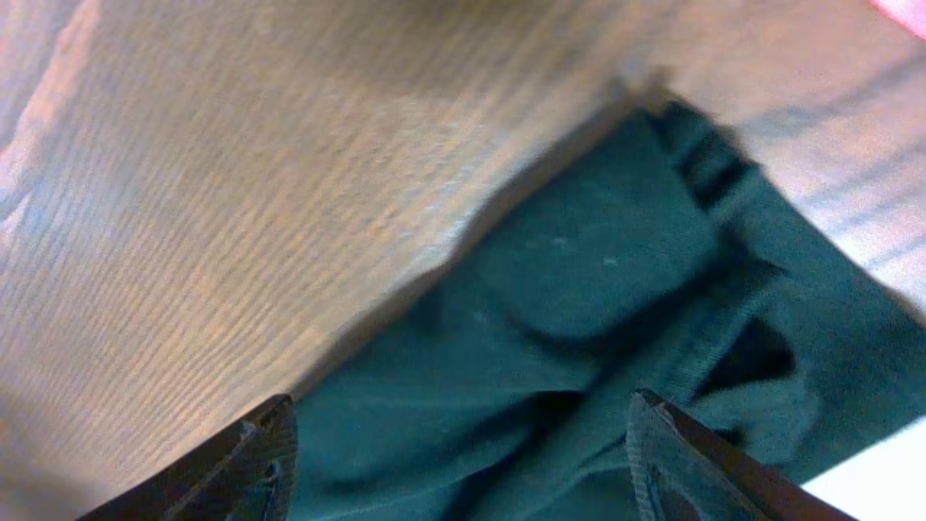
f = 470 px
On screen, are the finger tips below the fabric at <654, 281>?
yes
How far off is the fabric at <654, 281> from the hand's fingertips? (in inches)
3.4
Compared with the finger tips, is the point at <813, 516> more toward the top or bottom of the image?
bottom
